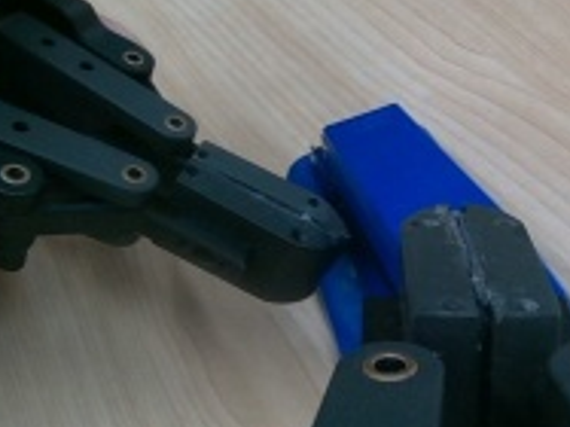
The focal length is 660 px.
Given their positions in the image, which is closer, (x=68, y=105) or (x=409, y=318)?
(x=409, y=318)

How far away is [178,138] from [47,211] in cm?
3.1

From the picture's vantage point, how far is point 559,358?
7.0 centimetres

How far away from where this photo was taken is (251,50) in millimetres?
281

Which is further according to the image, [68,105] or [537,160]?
[537,160]

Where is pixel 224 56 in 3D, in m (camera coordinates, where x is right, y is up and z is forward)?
(-0.024, 0.064, 0.282)

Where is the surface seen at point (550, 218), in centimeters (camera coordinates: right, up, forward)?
(8.0, -0.1, 19.0)

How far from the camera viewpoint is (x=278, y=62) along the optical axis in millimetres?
272

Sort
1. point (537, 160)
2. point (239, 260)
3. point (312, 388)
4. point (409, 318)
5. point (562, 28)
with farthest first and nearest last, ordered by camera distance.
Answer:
point (562, 28) > point (537, 160) > point (312, 388) > point (239, 260) > point (409, 318)

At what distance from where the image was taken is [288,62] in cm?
27.1

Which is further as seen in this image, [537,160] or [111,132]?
[537,160]

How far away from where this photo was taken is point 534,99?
8.88 inches

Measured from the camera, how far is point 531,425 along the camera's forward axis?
0.075 meters

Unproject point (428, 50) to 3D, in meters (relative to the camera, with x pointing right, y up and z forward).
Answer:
(0.057, 0.065, 0.258)

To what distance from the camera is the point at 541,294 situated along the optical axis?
7.7cm

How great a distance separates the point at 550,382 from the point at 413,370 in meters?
0.016

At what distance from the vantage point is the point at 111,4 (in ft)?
1.096

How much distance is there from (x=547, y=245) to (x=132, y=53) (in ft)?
0.400

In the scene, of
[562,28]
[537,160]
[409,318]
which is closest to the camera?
[409,318]

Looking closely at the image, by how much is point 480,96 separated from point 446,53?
2.9 cm

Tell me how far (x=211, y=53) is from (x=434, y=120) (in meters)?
0.104

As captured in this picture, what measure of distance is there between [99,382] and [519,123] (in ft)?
0.507

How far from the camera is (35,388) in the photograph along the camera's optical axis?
195 millimetres
